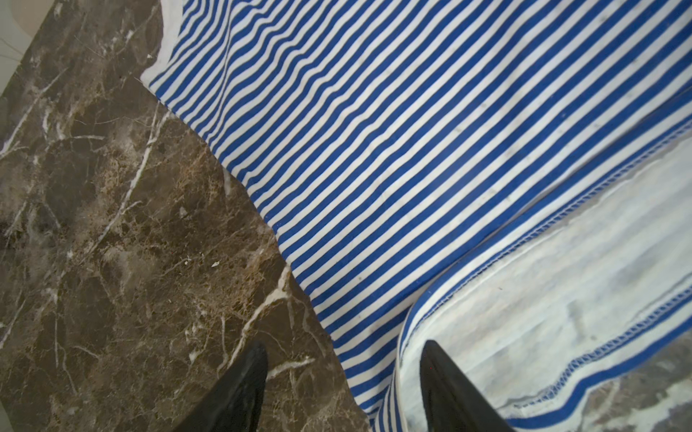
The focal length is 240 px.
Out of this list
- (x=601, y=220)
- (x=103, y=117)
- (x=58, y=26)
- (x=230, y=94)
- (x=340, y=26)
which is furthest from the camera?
(x=58, y=26)

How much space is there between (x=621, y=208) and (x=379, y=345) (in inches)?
5.65

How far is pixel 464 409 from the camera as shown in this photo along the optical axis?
2.48 inches

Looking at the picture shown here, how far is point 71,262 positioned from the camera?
0.745ft

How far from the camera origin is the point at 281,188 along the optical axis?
0.171 metres

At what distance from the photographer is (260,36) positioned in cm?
18.1

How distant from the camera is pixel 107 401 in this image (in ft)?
0.686

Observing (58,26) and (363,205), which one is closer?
(363,205)

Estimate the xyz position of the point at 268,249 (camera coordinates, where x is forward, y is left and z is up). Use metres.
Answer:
(0.174, 0.053, -0.023)

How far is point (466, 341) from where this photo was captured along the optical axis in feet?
0.449

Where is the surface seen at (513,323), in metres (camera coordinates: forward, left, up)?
(0.132, -0.092, -0.055)

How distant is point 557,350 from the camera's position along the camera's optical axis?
0.127 meters

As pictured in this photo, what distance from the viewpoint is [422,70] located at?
14.9 centimetres

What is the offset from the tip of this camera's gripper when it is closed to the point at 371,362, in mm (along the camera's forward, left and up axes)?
(55, -17, -35)

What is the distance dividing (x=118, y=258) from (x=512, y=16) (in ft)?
1.094

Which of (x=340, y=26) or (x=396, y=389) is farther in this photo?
(x=340, y=26)

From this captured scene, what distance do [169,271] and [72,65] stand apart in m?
0.222

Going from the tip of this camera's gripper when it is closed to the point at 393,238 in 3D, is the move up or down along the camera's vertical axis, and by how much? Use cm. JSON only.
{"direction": "up", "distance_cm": 3.7}

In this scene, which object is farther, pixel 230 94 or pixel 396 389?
pixel 230 94

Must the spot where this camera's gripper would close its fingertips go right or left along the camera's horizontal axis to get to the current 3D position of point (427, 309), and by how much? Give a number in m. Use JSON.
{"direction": "right", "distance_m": 0.049}

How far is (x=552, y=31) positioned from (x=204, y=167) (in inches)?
9.36

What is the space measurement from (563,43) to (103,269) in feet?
1.203

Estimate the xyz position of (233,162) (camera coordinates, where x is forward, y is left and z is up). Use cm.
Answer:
(18.3, 8.3, 3.7)

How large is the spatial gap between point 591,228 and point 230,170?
0.736ft

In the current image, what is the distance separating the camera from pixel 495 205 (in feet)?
0.444

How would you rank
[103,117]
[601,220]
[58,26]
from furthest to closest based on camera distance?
1. [58,26]
2. [103,117]
3. [601,220]

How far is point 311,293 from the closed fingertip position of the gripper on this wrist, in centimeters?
7.0
